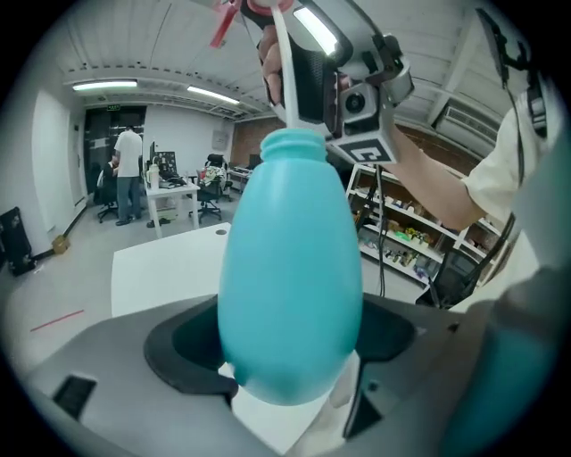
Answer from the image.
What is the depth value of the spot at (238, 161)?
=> 4.618 meters
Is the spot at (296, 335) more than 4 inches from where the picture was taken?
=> No
